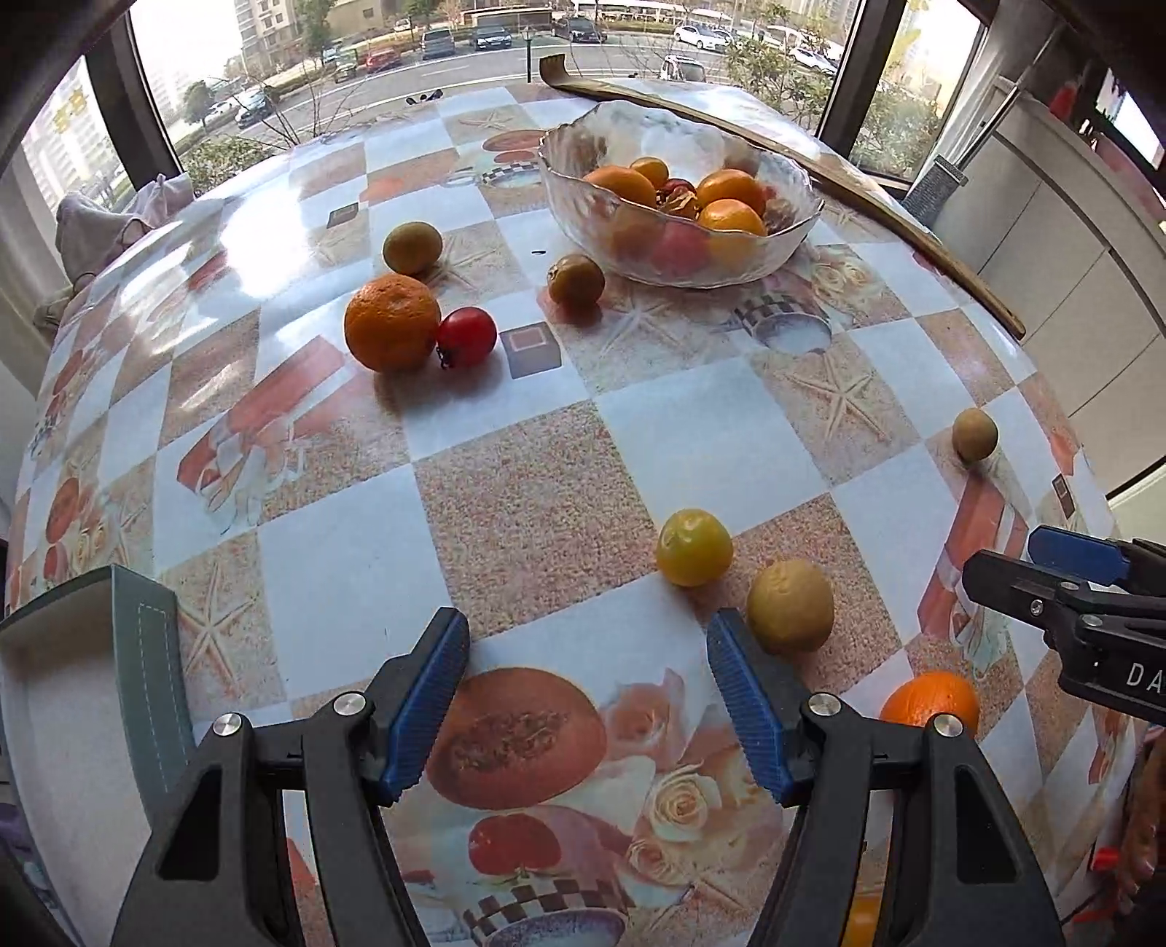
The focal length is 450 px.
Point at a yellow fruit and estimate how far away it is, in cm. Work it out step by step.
Position in the image: (694, 548)
Endpoints: (665, 522), (721, 578)
Size in the image = √((721 - 665)² + (578 - 522)²) = 79 px
Real size ≈ 2.2 cm
Depth = focal length × real size / size in the image = 450 × 2.2 / 79 = 12.5 cm
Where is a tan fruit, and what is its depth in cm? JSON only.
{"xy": [790, 606], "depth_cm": 10.8}
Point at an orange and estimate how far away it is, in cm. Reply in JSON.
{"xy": [929, 701], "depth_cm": 9.3}
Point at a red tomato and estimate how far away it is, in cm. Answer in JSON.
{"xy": [466, 336], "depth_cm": 14.6}
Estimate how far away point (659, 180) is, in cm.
18.8
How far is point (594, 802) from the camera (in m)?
0.106
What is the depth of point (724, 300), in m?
0.180
